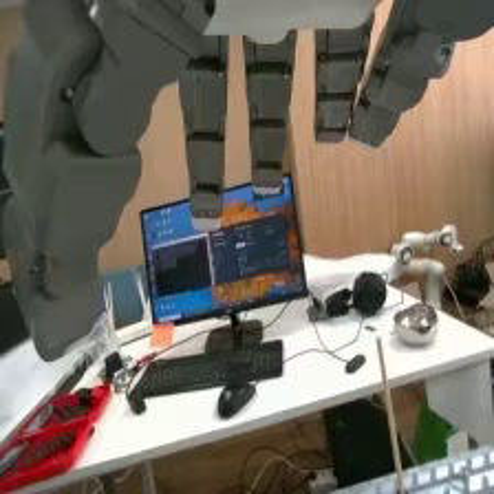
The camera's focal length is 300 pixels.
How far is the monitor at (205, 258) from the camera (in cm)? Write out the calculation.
Real size ≈ 53.9 cm
Edge pixels: (147, 267), (300, 244)
Size in pixels = √((300 - 147)² + (267 - 244)²) = 155 px
Depth = focal length · real size / size in pixels = 300 · 53.9 / 155 = 104.3 cm
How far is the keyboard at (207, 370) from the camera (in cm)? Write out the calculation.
Real size ≈ 42.8 cm
Edge pixels: (140, 381), (282, 358)
Size in pixels = √((282 - 140)² + (381 - 358)²) = 144 px
Depth = focal length · real size / size in pixels = 300 · 42.8 / 144 = 89.2 cm
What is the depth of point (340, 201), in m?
2.528
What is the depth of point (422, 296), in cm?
268.5
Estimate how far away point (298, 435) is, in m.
1.765
